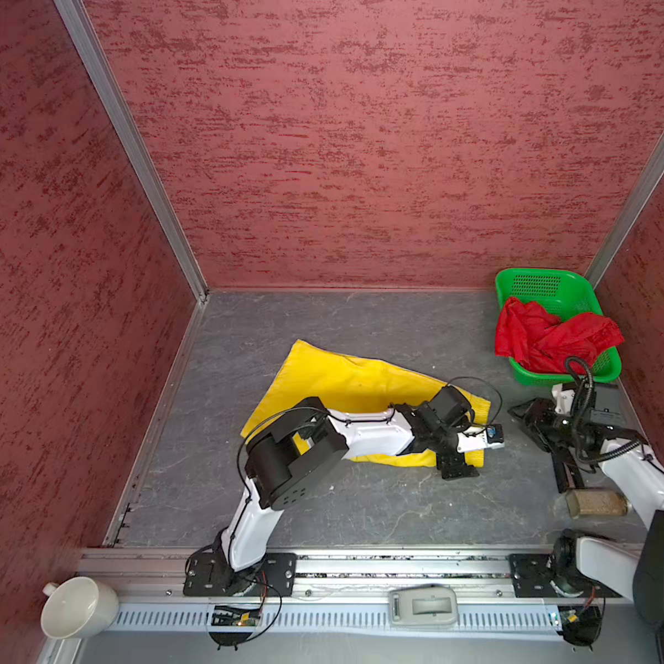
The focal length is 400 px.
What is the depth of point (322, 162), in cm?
94.9
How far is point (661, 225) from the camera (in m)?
0.955
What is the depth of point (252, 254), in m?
1.171
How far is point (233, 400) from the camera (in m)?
0.995
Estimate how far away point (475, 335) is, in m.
1.144
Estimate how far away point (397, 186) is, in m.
0.996
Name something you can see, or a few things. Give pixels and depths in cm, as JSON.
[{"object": "small wooden block", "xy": [580, 502], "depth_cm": 80.0}]
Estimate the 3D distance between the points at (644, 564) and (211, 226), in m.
1.133
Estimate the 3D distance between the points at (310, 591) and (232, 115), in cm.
97.3
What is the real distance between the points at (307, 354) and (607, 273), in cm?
89.4
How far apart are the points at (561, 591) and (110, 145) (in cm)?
126.5
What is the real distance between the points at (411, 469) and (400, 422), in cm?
28.3
